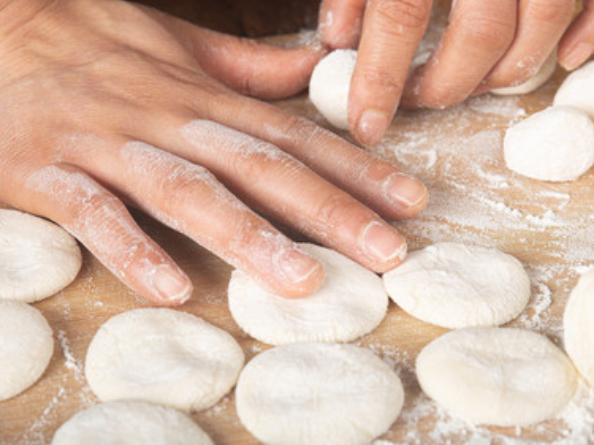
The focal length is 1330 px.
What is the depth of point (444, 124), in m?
0.640
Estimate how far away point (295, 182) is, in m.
0.547
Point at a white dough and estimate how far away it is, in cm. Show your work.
Position in the image: (162, 360)
Endpoints: (86, 355), (243, 365)
Apparent size = √((243 - 86)² + (365 - 355)²) = 157 px
Physical size ≈ 5.9 cm
Distance from the camera = focal length × physical size / apparent size = 1330 × 5.9 / 157 = 50.0 cm
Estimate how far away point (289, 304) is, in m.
0.518
